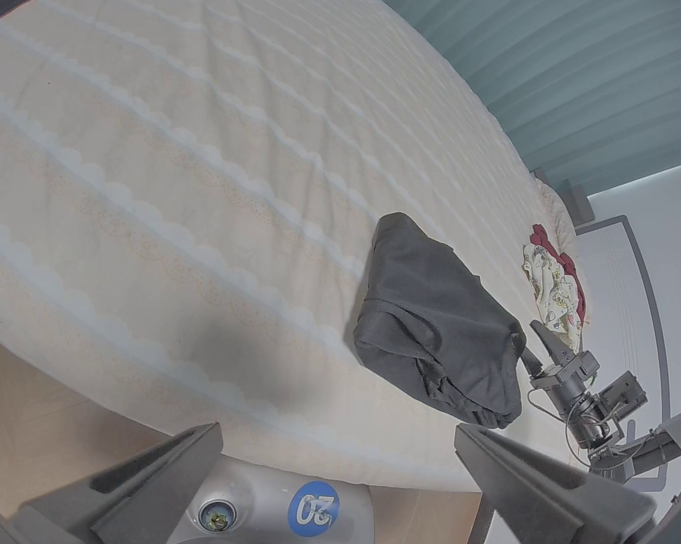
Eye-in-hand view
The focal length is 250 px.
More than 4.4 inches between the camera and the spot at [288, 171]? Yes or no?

yes

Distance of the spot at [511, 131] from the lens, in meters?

approximately 1.317 meters

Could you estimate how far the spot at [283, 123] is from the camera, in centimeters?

approximately 25.4 centimeters

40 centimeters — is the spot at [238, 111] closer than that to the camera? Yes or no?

yes

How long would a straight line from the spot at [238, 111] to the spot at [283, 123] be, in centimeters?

approximately 4.8 centimeters

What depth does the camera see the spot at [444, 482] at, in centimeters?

approximately 25.6 centimeters

